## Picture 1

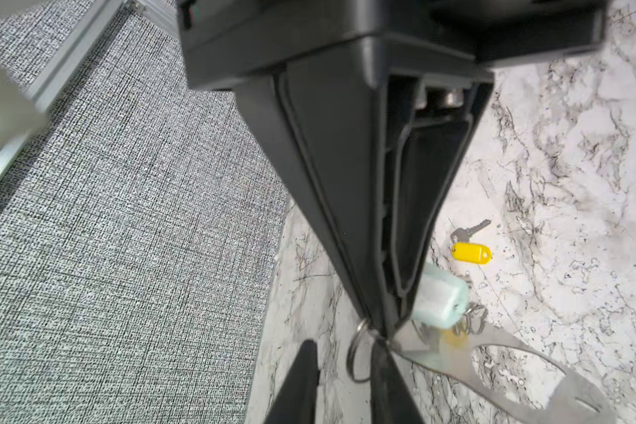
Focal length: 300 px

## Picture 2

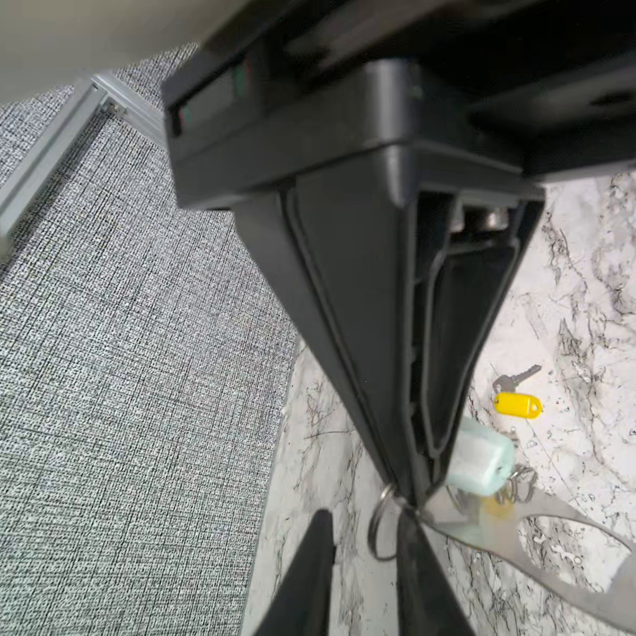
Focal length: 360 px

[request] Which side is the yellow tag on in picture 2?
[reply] Right.
